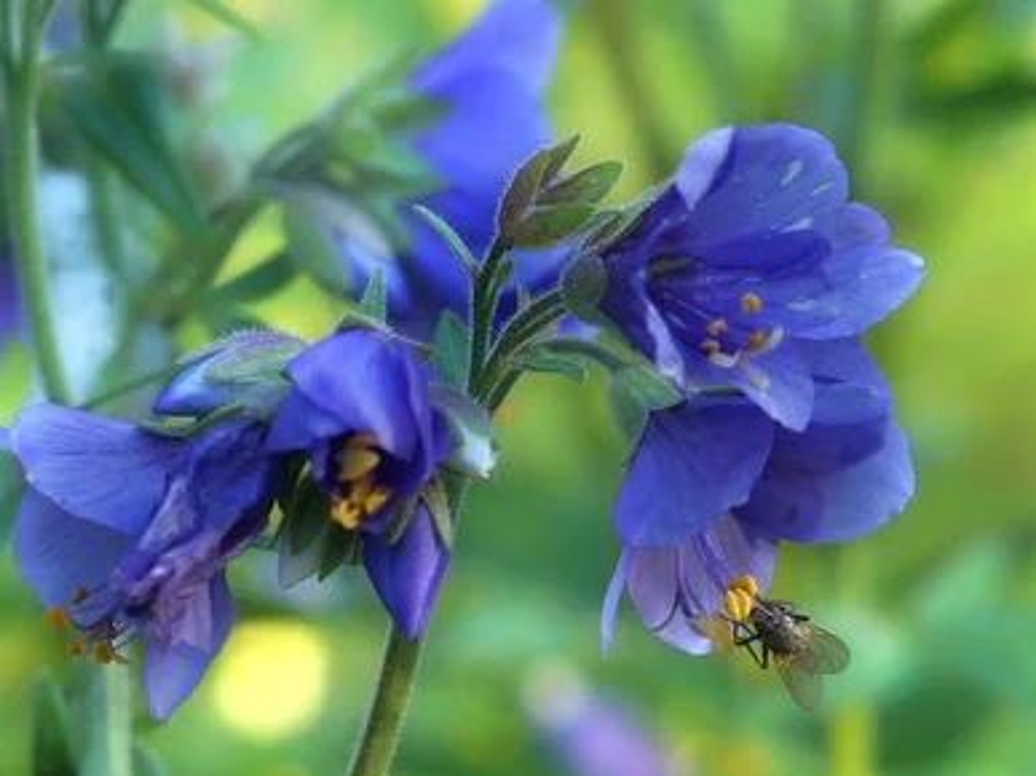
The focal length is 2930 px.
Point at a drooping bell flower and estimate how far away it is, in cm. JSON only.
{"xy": [756, 268], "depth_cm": 19.1}
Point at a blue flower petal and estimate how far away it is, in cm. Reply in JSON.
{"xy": [758, 183], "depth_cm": 18.7}
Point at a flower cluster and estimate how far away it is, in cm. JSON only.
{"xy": [756, 373], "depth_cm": 18.5}
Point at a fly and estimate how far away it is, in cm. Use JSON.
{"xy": [777, 640], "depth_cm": 19.7}
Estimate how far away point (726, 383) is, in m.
0.187
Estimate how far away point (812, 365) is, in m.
0.190
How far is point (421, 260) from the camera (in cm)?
22.8
